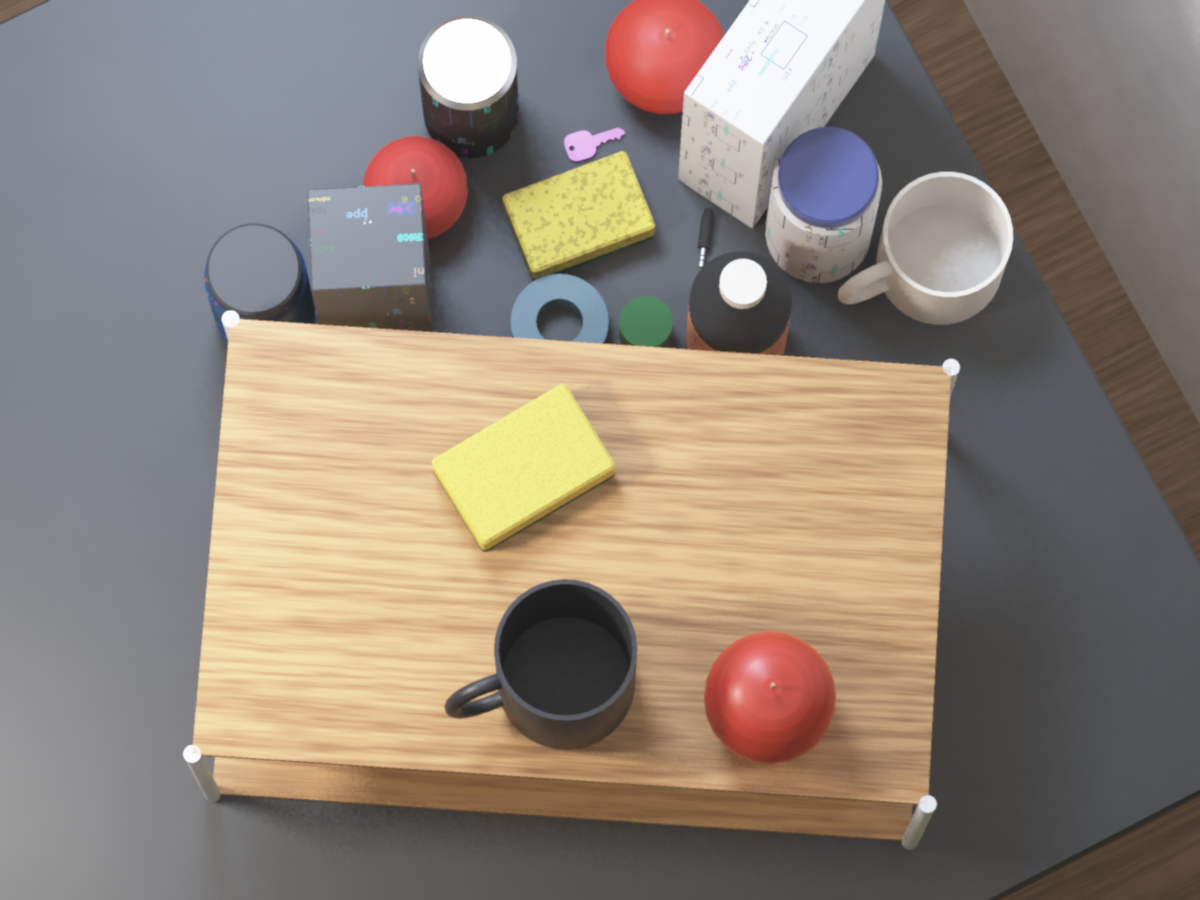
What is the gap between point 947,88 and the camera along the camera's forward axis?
12.927 feet

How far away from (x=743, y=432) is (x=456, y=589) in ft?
0.692

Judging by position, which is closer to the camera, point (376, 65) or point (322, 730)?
point (322, 730)

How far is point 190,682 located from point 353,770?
126mm

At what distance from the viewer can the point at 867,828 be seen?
315.3 cm

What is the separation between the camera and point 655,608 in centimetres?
301.9

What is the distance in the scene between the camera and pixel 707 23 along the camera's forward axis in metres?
3.213

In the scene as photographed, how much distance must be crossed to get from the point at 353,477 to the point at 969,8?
1.095 meters

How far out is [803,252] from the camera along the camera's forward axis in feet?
10.394

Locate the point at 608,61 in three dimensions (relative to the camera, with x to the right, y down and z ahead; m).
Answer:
(0.006, -0.265, 3.227)

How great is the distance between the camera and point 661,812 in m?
3.155

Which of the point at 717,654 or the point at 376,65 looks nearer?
the point at 717,654

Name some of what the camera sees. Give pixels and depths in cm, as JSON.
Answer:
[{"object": "cylinder", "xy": [646, 323], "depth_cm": 320.0}, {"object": "sponge", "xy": [579, 216], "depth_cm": 322.2}]

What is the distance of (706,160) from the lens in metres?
3.169

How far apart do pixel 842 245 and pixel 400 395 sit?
32.3 centimetres

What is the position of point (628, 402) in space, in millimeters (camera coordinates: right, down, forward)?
(18, -31, 3049)

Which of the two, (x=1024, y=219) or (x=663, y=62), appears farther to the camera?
(x=1024, y=219)

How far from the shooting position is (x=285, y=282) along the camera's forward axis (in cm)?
311.1
